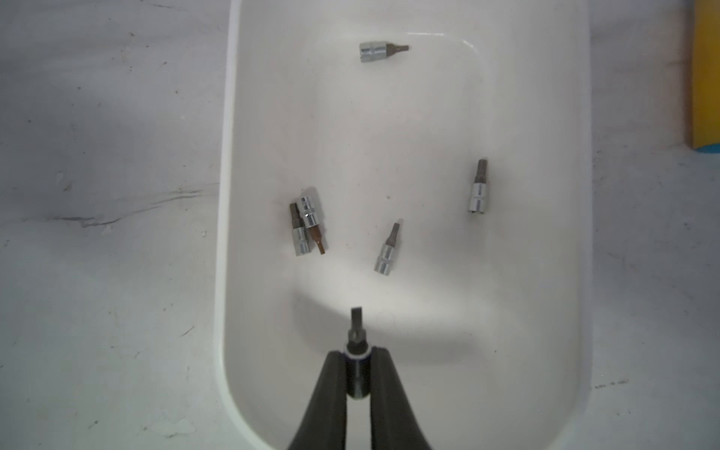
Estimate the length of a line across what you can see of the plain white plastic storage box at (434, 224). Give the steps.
Actual size ≈ 16.4 cm
Endpoints: (218, 224), (590, 224)
Size in the image = 590 − 218 = 372 px
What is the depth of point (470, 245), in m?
0.172
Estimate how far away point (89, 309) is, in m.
0.188
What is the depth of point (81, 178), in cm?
19.3
